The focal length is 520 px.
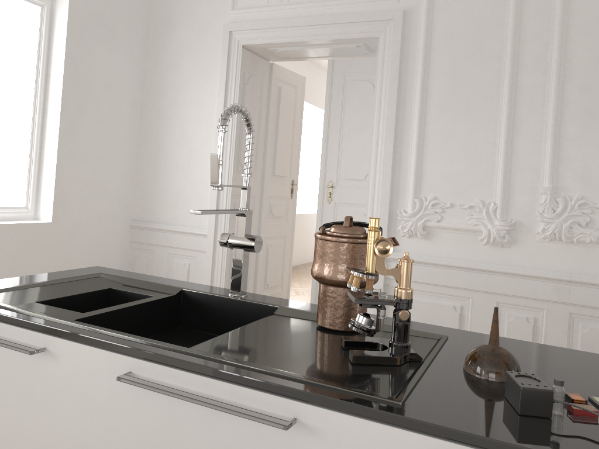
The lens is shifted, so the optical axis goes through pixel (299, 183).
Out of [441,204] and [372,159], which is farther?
[372,159]

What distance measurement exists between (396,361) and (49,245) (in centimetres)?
367

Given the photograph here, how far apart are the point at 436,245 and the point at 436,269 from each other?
0.56 feet

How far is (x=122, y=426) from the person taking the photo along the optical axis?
1040 mm

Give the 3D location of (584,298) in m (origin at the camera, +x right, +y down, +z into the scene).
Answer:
(1.79, 0.72, 3.24)

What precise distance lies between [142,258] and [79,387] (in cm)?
379

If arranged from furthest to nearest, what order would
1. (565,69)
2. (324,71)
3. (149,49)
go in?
(324,71) > (149,49) > (565,69)

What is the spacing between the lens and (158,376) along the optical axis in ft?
3.30

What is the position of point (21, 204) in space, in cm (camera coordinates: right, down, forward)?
(-217, 17, 404)

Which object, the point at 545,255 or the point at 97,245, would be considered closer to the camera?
the point at 545,255

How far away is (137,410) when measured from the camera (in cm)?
103

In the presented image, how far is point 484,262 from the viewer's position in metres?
3.52

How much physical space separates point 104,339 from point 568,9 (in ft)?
11.4

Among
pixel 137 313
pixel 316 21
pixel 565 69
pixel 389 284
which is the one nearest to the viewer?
pixel 137 313

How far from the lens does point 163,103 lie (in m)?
4.74

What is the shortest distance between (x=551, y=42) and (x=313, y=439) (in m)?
3.30

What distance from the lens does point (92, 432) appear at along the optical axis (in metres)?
1.07

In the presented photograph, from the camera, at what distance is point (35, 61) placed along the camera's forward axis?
403cm

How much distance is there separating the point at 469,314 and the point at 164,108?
3.11 m

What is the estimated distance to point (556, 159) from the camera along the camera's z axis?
3360mm

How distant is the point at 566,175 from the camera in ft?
10.9

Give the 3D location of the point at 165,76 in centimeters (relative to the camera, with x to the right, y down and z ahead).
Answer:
(-123, -98, 475)

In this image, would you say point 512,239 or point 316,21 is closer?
point 512,239
